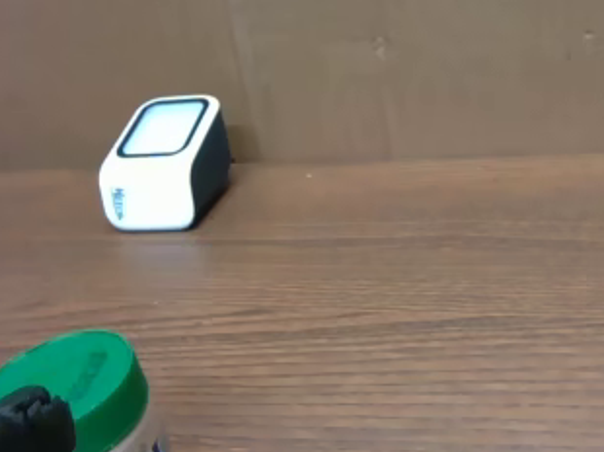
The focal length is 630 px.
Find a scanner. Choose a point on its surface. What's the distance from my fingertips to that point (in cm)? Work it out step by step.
Where the fingertips would meet: at (392, 422), depth ≈ 9.5 cm
Scanner: at (166, 162), depth ≈ 54.8 cm
Ahead = object depth - fingertip depth = 54.8 - 9.5 = 45.3 cm
Right of the fingertips ≈ -19.7 cm
Down from the fingertips ≈ -5.8 cm
Total distance = sqrt(ahead^2 + right^2 + down^2) = sqrt(45.3^2 + (-19.7)^2 + (-5.8)^2) = 49.7 cm
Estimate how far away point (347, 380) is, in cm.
36.4
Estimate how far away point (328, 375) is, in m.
0.372
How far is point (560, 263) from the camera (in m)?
0.445
